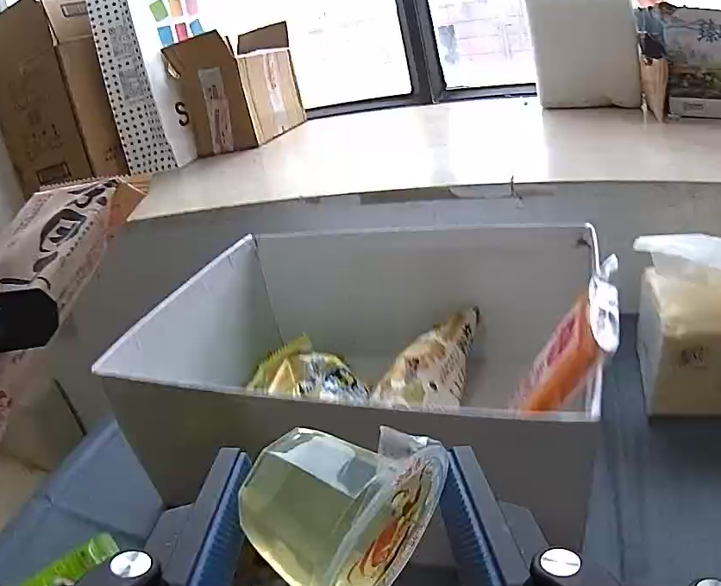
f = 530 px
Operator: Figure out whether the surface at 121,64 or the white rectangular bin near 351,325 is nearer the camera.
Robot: white rectangular bin near 351,325
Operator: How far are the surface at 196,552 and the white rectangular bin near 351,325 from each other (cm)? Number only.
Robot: 37.5
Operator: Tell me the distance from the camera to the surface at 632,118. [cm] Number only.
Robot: 61.8
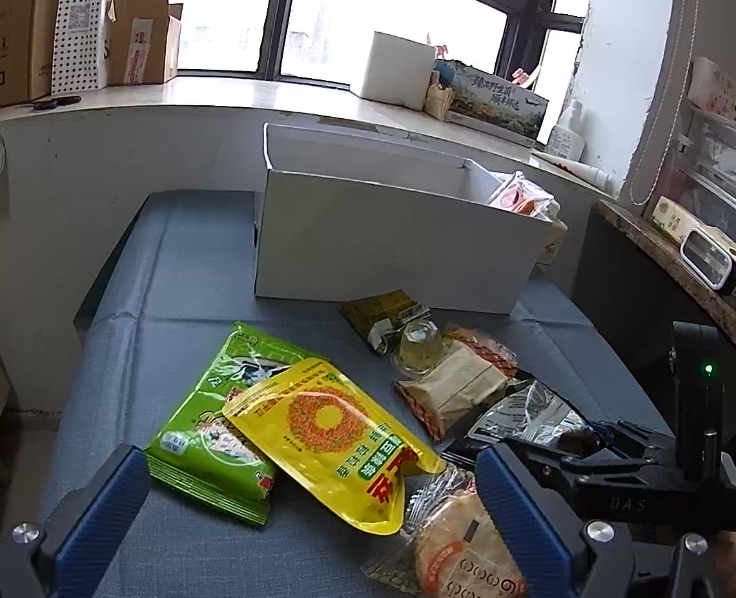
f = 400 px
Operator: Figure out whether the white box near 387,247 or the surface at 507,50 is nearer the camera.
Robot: white box near 387,247
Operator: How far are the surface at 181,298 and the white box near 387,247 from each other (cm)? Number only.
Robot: 18.8
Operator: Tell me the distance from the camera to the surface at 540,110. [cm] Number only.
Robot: 92.2
